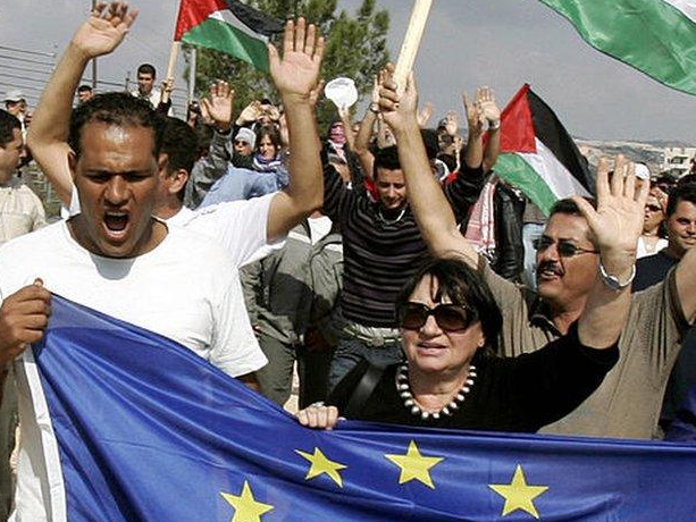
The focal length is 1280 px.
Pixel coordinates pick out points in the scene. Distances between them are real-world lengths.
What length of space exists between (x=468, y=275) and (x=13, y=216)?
3.19 metres

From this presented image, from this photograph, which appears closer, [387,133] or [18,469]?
[18,469]

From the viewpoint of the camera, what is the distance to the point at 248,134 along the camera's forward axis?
10.7m

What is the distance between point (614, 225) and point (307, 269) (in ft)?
14.3

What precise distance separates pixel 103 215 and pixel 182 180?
1750 millimetres

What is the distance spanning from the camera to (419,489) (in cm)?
362

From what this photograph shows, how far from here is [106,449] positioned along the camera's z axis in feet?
11.5

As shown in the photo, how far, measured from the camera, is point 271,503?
3.57 meters

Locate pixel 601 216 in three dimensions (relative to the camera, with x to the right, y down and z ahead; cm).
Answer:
(67, -12, 337)

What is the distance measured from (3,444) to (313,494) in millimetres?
3045

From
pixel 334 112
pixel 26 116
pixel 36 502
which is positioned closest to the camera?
pixel 36 502

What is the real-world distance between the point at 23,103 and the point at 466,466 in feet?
38.0

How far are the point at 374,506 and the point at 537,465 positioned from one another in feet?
1.56

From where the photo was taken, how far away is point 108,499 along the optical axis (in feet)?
11.5

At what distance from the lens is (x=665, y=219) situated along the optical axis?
6.14 m

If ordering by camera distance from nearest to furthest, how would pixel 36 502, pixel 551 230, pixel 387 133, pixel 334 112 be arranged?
pixel 36 502
pixel 551 230
pixel 387 133
pixel 334 112

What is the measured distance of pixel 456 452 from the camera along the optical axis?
3593mm

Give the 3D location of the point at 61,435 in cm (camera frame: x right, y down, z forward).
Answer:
(-78, 47, 351)

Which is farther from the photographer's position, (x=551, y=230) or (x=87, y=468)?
(x=551, y=230)

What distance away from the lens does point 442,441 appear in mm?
3593

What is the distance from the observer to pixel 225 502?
11.6 ft

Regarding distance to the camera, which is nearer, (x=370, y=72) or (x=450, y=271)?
(x=450, y=271)

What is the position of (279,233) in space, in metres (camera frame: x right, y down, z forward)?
(-0.23, -0.10, 4.39)
